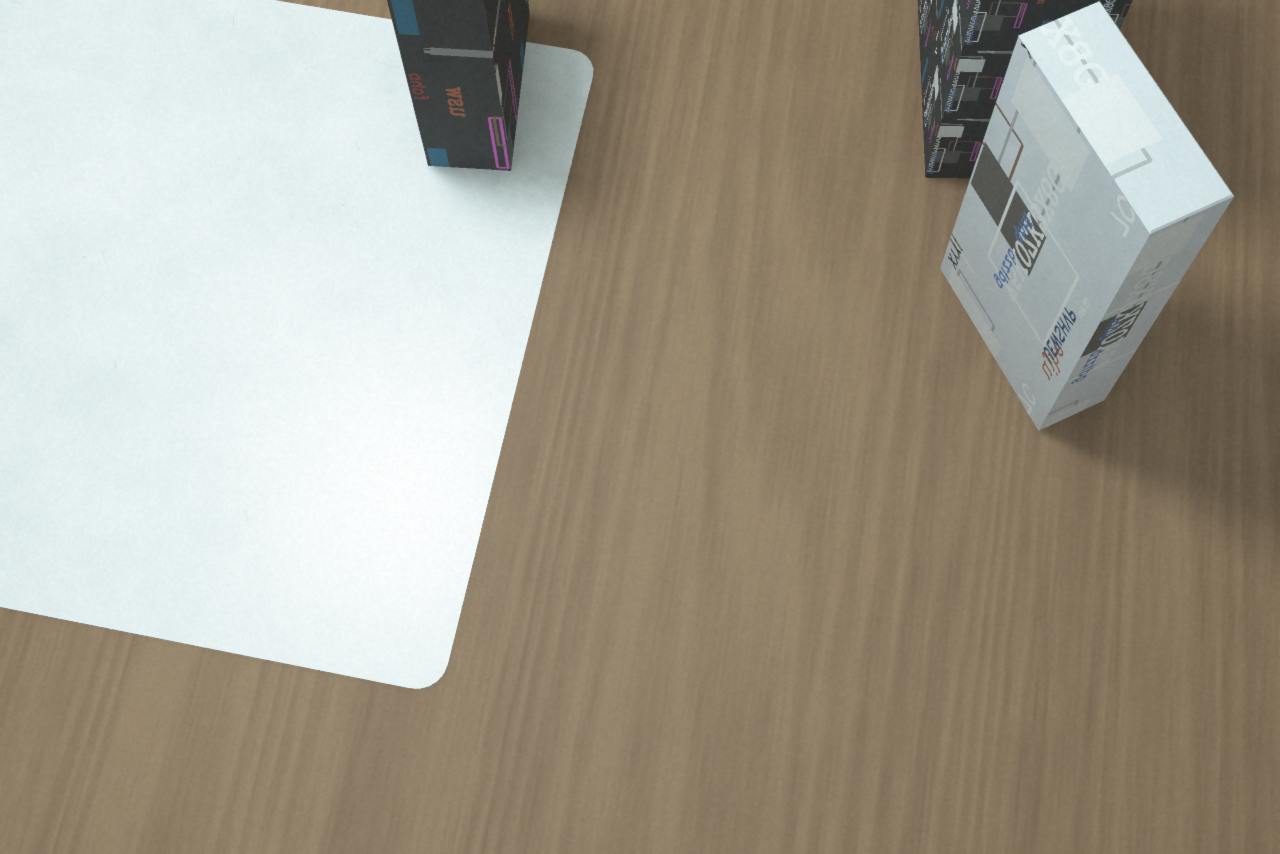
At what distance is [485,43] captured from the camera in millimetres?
719

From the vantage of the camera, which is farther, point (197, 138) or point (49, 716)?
point (197, 138)

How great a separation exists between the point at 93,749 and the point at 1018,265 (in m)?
0.44

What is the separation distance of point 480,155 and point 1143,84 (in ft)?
1.05

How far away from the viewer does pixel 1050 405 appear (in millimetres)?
741

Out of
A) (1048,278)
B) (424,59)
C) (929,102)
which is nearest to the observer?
(1048,278)

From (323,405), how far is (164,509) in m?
0.08

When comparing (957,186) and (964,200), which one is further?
(957,186)

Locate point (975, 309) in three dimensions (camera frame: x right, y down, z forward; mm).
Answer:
(153, -54, 777)

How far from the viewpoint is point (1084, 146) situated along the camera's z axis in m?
0.61

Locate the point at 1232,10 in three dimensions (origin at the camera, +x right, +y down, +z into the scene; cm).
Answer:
(29.5, -20.7, 84.9)

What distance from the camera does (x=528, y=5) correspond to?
843 mm

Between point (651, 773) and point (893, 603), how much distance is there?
0.13m

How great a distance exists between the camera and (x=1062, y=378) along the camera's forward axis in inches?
28.21

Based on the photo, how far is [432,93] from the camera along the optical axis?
0.76 m

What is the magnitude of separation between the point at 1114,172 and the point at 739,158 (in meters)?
0.25

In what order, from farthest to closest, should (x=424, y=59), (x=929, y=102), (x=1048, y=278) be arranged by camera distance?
(x=929, y=102), (x=424, y=59), (x=1048, y=278)

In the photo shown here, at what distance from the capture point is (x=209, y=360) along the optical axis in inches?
30.85

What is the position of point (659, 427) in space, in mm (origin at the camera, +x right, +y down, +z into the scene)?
(9, 0, 770)

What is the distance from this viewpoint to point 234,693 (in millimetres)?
727

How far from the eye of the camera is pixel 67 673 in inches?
28.78

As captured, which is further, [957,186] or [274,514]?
[957,186]

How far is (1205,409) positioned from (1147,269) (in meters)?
0.17
